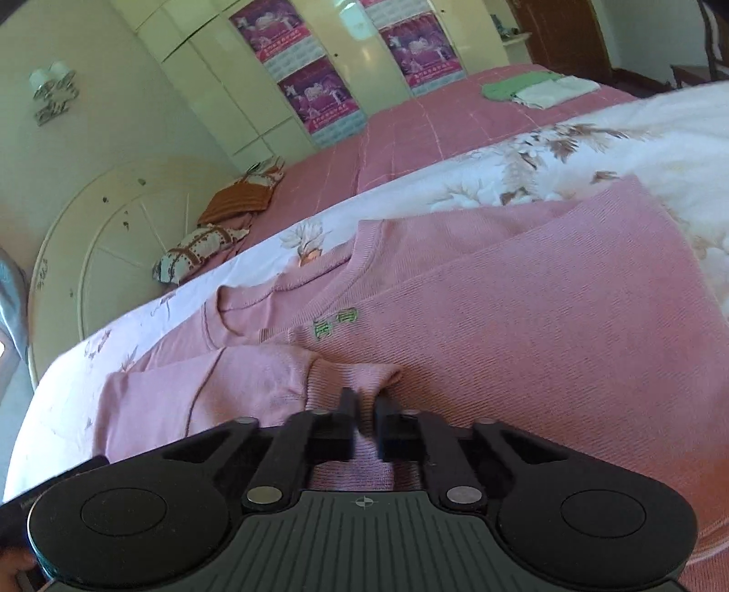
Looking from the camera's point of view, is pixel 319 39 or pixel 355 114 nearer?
pixel 319 39

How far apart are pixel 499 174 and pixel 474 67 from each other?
2144 mm

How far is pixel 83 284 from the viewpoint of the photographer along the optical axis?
93.2 centimetres

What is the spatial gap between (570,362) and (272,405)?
0.136 m

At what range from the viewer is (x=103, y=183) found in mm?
1082

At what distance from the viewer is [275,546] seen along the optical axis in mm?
45

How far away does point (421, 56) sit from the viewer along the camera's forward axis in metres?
1.646

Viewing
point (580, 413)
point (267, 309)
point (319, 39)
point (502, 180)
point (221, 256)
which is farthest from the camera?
point (319, 39)

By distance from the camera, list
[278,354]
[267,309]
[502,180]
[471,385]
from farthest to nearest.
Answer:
1. [267,309]
2. [502,180]
3. [278,354]
4. [471,385]

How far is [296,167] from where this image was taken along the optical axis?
1719mm

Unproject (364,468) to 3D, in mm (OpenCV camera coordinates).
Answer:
(0, 57, 118)

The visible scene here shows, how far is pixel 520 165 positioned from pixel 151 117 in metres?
2.094

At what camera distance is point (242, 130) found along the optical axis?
6.476ft

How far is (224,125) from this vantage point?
1929 millimetres

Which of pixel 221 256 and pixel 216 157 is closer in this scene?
pixel 221 256

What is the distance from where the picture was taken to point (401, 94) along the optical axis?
6.033 feet

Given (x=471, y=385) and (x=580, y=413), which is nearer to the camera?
(x=580, y=413)

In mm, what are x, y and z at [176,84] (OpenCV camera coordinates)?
(-1273, -1559, 1640)

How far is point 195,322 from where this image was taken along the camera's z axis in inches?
12.34

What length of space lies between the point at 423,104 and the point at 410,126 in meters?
0.276

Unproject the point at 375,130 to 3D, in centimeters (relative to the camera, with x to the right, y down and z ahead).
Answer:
(4.5, -79.8, 132.3)

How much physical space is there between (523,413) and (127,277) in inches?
57.37

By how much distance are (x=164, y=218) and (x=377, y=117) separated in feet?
3.745
